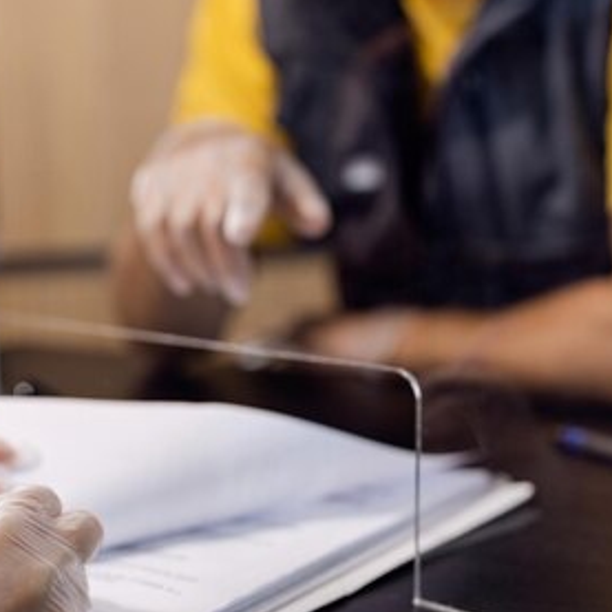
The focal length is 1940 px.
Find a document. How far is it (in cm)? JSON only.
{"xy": [233, 518], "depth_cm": 101.4}
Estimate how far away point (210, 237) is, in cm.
140.7
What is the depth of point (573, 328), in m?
1.435
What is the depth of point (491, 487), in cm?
107.9
